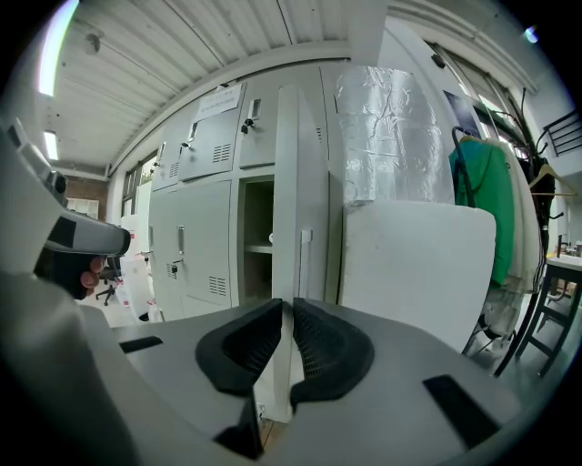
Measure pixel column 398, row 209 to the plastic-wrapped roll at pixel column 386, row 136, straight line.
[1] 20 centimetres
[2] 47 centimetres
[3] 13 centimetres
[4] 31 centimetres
4
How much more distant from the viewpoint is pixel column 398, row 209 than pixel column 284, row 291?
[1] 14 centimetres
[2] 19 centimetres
1
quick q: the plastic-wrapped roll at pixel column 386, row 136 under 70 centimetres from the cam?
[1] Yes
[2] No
1
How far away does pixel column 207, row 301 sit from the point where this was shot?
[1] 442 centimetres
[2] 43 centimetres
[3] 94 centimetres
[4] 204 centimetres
2
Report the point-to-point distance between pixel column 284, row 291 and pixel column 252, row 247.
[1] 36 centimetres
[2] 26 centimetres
1
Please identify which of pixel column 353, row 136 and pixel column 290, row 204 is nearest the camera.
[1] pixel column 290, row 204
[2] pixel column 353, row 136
1
